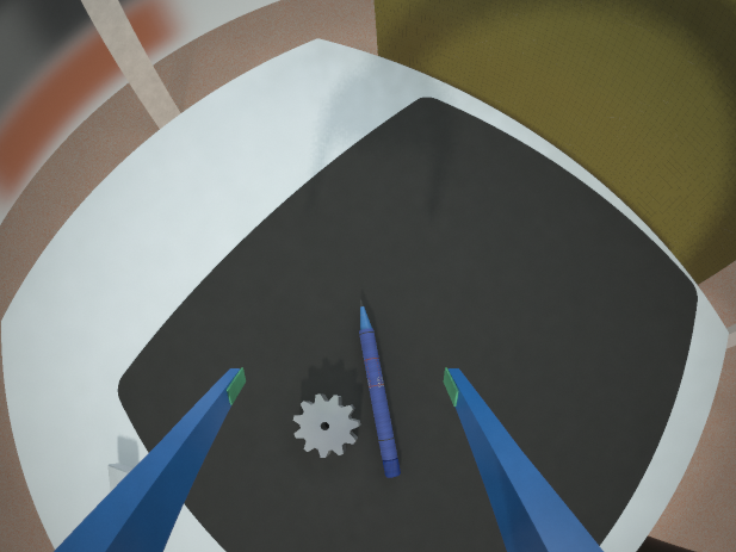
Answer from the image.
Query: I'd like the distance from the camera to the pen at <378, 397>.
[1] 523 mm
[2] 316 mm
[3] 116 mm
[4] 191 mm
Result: 4
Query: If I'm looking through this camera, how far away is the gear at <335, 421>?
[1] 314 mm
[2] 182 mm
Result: 2
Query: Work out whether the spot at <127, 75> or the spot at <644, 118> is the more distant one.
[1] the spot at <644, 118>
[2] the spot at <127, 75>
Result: 2
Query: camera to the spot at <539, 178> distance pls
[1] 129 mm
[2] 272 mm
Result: 2
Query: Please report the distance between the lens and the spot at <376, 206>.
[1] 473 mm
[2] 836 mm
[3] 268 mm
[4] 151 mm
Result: 3
